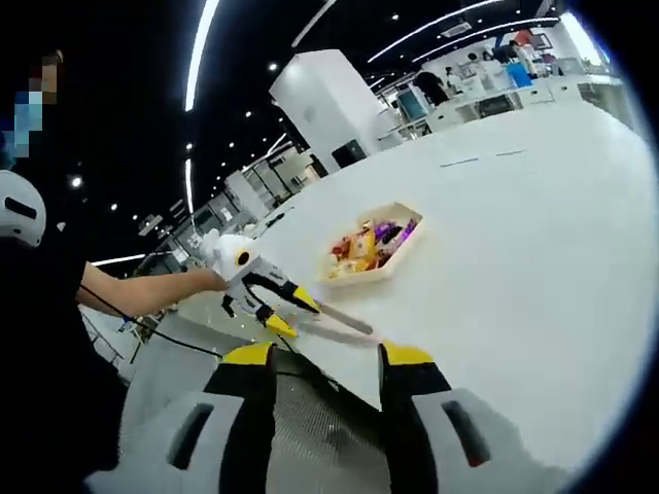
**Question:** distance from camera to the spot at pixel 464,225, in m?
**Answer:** ~0.279 m

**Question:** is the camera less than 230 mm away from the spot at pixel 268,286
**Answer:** No

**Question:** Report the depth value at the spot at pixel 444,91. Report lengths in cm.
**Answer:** ~309.1 cm

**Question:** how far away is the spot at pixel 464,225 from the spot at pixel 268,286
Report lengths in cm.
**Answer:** ~32.8 cm

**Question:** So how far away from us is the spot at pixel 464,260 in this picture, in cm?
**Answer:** ~23.1 cm

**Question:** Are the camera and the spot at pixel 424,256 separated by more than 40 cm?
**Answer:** No

